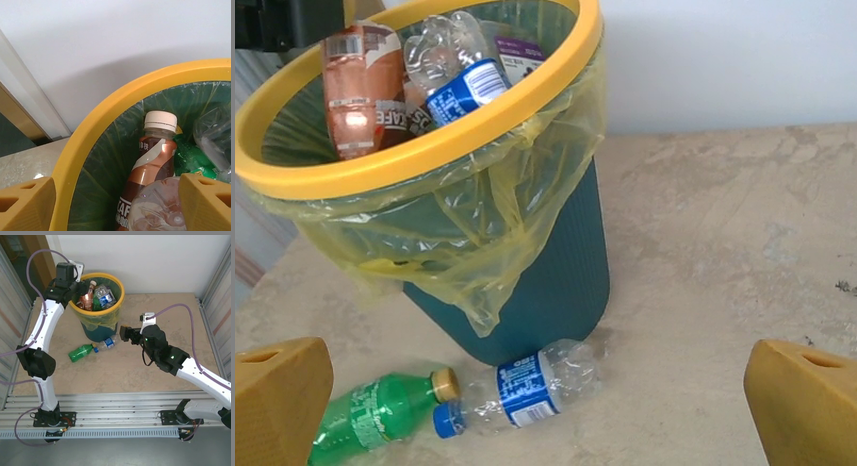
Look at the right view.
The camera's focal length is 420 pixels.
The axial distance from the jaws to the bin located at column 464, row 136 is 130 millimeters.
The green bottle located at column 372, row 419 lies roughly 358 millimeters from the fingertips.
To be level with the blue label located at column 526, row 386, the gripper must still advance 183 millimeters.
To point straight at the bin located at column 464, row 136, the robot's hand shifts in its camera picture up.
